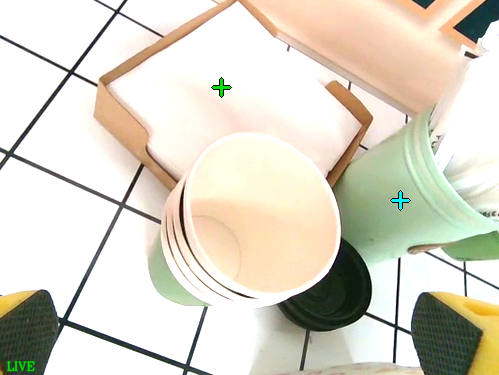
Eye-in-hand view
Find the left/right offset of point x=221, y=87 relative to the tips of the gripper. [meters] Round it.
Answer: That's 0.01 metres to the left.
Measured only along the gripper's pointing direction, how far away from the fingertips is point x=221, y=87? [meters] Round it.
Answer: 0.29 metres along the approach axis.
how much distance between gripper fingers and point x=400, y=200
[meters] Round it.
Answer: The fingertips are 0.24 metres from point x=400, y=200.
